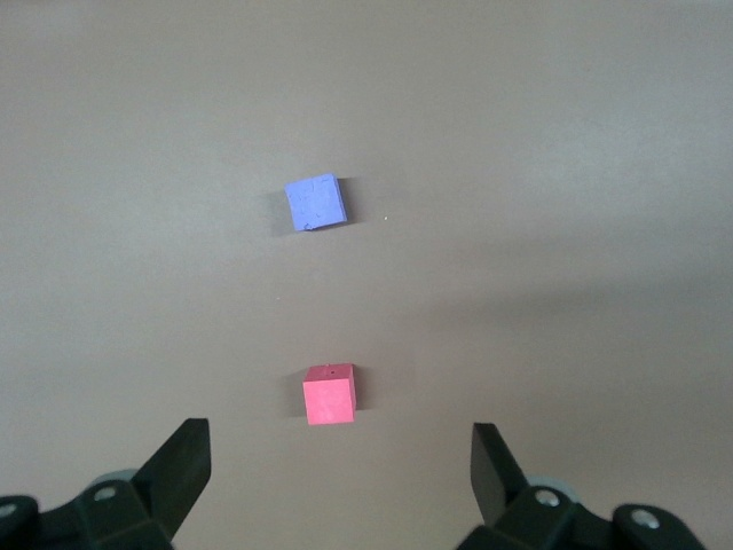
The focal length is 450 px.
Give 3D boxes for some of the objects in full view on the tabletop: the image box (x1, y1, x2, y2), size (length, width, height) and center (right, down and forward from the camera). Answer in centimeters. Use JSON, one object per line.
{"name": "pink cube", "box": [302, 363, 356, 425], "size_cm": [6.9, 6.4, 5.6], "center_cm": [-4.7, 15.6, 60.0]}

